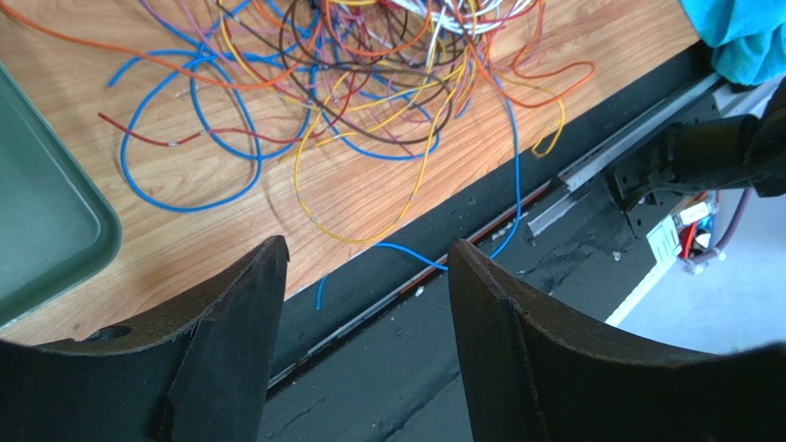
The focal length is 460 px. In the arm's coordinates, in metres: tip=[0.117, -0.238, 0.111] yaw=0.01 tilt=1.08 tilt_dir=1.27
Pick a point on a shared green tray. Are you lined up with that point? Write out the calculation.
Shared green tray: at (22, 236)
Spot straight below the gripper: (271, 250)
Offset right in the picture ≈ -0.108 m
Offset up in the picture ≈ 0.005 m
Picture right, in the arm's axes = (cos(yaw), sin(yaw)) = (cos(0.01), sin(0.01)) = (1.000, 0.010)
Picture up, in the arm's axes = (-sin(yaw), cos(yaw)) = (-0.010, 1.000)
Move = offset right · picture right + offset up · picture up = -0.108 · (1.000, 0.010) + 0.005 · (-0.010, 1.000) = (-0.108, 0.004) m
New position = tip + move = (0.117, -0.238) + (-0.108, 0.004) = (0.009, -0.234) m
Length of the move = √((-0.108)² + 0.004²) = 0.108 m
Lined up (within 0.02 m)? 0.108 ≥ 0.02, so no
